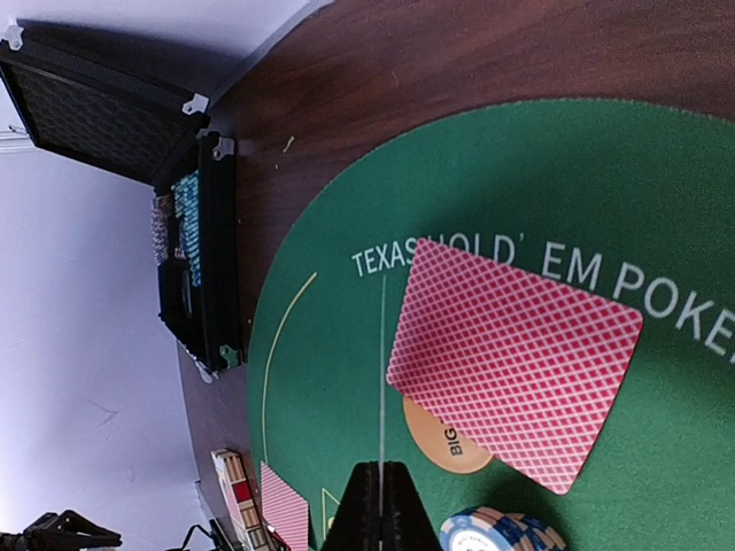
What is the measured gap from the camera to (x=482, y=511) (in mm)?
116

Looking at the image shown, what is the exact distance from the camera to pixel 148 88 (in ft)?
0.847

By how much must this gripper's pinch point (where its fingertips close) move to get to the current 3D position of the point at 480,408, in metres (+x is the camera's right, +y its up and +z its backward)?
(0.036, 0.007, -0.036)

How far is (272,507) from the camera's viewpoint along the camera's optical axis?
300mm

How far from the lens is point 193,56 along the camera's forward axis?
12.12 inches

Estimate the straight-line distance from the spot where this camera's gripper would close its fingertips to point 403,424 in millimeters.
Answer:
75

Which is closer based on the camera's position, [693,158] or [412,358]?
[693,158]

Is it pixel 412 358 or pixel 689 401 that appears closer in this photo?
pixel 689 401

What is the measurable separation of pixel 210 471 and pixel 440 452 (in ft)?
1.861

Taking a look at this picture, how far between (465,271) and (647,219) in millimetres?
64

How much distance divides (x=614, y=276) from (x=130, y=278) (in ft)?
2.376

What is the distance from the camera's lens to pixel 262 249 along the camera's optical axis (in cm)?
27.7

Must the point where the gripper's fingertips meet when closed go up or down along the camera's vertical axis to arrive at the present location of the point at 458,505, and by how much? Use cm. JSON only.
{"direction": "down", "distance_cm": 4.3}

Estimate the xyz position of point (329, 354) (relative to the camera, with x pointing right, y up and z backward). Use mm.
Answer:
(-24, -45, -210)

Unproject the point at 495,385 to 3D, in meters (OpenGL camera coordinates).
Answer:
(0.041, -0.038, -0.124)

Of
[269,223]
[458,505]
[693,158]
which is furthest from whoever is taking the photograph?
[269,223]

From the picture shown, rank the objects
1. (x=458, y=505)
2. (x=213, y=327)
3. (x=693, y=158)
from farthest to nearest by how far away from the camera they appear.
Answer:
(x=213, y=327) → (x=458, y=505) → (x=693, y=158)

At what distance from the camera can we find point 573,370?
0.102 meters

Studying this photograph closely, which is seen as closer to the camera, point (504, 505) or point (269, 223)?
point (504, 505)

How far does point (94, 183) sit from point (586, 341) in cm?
73.4

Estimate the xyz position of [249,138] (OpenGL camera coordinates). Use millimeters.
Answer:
(-100, 109, -292)

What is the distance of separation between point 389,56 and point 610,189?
11.6 cm

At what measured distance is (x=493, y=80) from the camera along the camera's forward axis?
120 mm

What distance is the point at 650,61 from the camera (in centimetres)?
7.7

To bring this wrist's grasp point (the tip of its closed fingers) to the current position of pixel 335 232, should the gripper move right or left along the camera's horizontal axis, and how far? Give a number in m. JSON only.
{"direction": "left", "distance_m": 0.021}

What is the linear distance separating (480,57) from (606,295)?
0.092m

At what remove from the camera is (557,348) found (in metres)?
0.106
